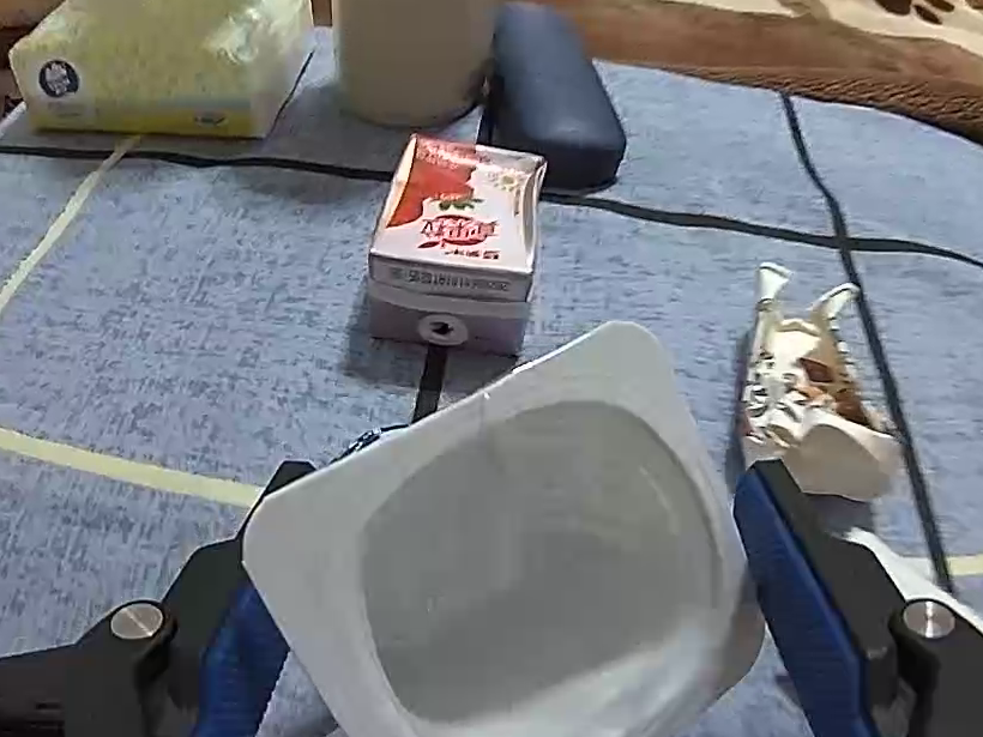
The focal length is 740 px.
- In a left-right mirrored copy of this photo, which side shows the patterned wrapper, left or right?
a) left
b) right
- a) left
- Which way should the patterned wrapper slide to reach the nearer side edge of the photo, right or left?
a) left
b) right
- b) right
